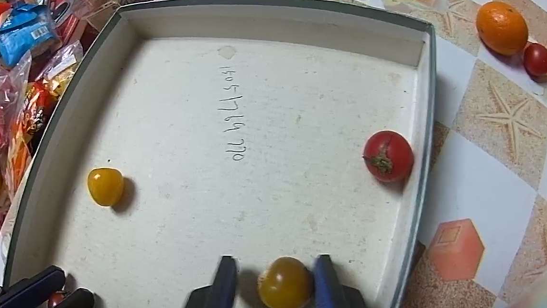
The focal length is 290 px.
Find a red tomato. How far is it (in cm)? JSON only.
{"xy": [388, 156], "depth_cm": 11.6}
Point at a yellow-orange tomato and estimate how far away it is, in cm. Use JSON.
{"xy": [104, 182], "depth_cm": 13.8}
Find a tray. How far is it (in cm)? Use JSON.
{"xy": [322, 74], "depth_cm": 15.2}
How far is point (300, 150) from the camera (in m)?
0.143
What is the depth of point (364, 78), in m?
0.148
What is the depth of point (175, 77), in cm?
17.1
